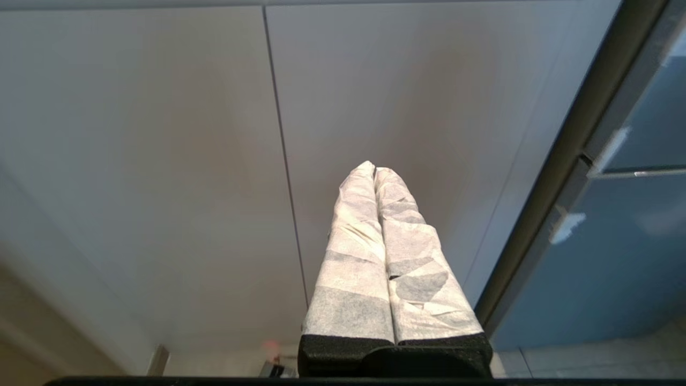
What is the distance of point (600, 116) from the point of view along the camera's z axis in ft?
2.05

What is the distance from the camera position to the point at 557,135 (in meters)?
0.69

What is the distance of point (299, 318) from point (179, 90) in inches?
29.69

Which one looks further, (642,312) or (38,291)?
(642,312)

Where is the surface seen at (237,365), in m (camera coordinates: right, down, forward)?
(-0.345, 0.567, 1.185)

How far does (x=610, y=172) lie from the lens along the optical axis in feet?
2.15

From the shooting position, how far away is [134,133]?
60.7 centimetres

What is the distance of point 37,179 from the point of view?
65.2 cm

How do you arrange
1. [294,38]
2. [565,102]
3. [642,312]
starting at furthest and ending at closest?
[642,312] → [565,102] → [294,38]

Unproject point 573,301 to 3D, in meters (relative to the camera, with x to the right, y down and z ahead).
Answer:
(0.662, 0.294, 0.990)

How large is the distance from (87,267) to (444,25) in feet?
2.97

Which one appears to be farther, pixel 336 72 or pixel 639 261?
pixel 639 261

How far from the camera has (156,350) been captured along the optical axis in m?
1.12

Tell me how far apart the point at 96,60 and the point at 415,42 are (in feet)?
1.56

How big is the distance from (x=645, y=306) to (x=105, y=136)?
4.835 ft

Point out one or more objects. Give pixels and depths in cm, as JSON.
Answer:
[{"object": "beige cabinet doors", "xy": [160, 160], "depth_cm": 64.9}]

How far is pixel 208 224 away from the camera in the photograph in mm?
779

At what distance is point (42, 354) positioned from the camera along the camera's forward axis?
2.084 feet
